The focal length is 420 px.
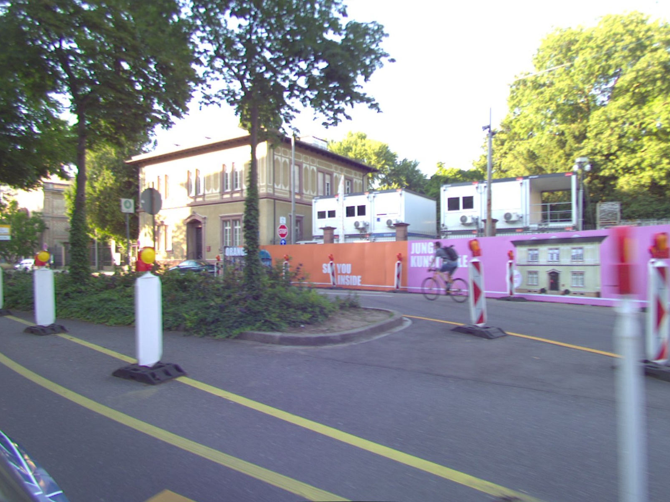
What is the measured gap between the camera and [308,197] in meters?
35.4

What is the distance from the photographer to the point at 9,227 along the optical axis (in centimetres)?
4827

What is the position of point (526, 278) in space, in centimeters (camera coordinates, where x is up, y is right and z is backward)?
(-82, 585, -1256)

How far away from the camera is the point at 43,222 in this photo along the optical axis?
5324 centimetres

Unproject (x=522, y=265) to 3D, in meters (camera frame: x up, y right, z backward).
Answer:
(-0.45, 5.81, -12.67)

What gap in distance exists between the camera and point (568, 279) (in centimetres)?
1145

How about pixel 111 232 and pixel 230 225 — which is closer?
pixel 230 225

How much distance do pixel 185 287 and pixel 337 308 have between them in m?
4.13

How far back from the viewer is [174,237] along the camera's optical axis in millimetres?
37380

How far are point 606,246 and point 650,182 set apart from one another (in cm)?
2242

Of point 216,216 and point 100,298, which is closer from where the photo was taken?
point 100,298

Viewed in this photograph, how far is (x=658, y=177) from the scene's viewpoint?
27.0 metres

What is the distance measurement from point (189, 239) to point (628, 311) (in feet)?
110

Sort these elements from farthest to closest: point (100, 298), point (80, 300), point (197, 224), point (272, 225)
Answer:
point (197, 224)
point (272, 225)
point (80, 300)
point (100, 298)

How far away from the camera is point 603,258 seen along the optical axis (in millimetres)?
10649

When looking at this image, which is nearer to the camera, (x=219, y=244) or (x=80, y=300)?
(x=80, y=300)

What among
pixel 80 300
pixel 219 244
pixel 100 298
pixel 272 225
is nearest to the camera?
pixel 100 298

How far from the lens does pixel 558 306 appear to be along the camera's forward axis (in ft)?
35.7

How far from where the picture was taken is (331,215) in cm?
3258

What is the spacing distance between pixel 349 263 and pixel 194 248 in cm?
2261

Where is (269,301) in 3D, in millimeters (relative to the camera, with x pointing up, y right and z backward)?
(-880, -1175, -7551)

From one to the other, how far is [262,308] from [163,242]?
34564 millimetres

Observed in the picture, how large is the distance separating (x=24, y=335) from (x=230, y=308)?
12.6 ft
